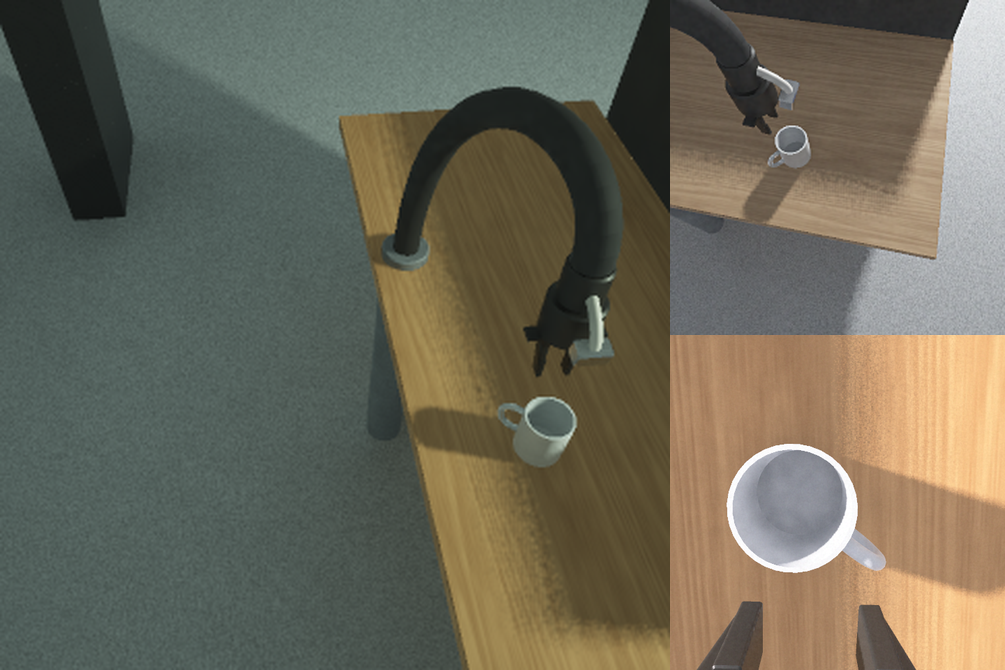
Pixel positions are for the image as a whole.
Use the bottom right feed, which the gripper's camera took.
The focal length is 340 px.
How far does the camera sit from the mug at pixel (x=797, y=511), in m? About 0.263 meters.
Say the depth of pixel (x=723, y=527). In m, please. About 0.265 meters from the camera.
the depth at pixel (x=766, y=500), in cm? I'd say 26.0 centimeters.
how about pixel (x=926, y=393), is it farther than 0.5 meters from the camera No.
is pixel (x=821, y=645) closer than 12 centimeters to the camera No.
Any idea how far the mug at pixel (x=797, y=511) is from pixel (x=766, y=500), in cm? 2.6 centimeters or so.
